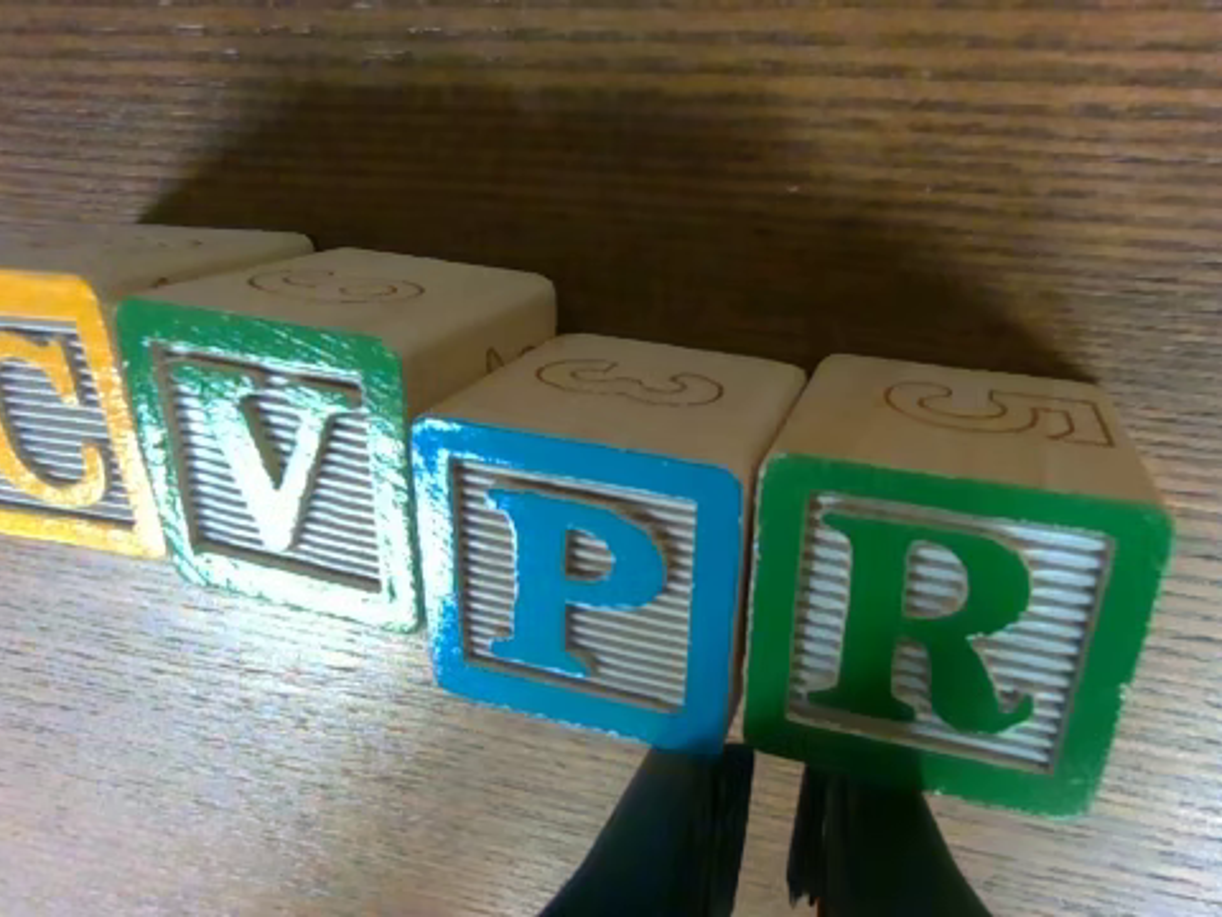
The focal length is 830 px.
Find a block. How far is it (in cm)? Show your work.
Pixel: (963, 523)
Edge pixels: (757, 539), (1149, 616)
Size in pixels = sqrt((1149 - 757)^2 + (616 - 539)^2) = 399 px
True size ≈ 3.0 cm
Distance from the camera = focal length * true size / size in pixels = 830 * 3.0 / 399 = 6.2 cm
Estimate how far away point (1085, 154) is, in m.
0.078
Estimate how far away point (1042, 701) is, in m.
0.065
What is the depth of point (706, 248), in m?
0.091
